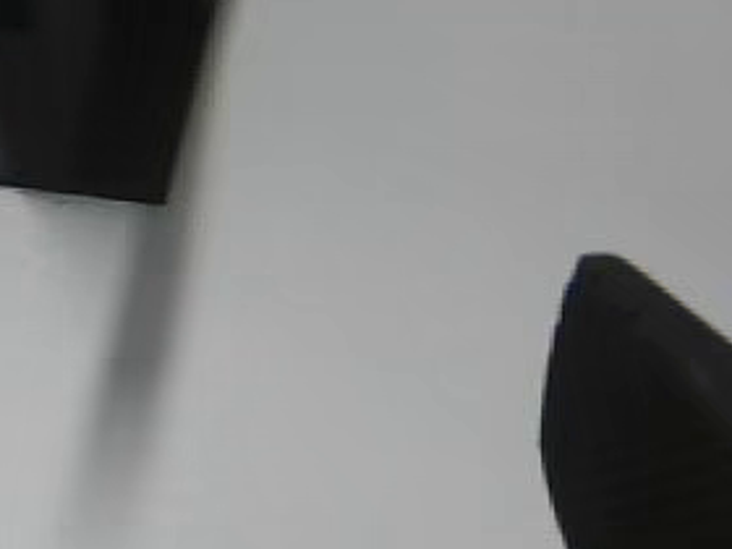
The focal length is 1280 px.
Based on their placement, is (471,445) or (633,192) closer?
(471,445)

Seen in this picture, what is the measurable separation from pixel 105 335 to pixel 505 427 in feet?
0.373

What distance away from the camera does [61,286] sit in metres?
0.374

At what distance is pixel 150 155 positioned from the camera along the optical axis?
39.5 cm

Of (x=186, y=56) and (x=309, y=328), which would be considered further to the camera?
(x=186, y=56)

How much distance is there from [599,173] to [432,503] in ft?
0.396

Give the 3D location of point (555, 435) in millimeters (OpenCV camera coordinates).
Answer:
(17, 15, 125)

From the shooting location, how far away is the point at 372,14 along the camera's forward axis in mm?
437

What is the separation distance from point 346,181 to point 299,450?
3.51 inches

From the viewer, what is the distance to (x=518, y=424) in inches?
14.26

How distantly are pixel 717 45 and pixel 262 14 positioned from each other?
0.153 m

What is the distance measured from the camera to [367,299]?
379mm

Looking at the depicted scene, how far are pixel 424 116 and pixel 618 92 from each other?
6.4 centimetres

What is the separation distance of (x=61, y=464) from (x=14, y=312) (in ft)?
0.162

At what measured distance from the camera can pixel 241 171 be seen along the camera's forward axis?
0.399 m

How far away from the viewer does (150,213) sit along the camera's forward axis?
38.9 centimetres

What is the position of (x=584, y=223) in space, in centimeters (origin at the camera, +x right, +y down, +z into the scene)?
(6.5, -1.6, 39.8)

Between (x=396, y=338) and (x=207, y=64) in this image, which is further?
(x=207, y=64)

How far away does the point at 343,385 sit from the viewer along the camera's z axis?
14.34 inches

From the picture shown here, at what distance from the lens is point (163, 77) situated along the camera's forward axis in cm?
41.1

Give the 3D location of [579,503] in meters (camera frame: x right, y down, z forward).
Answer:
(0.019, 0.020, 0.121)
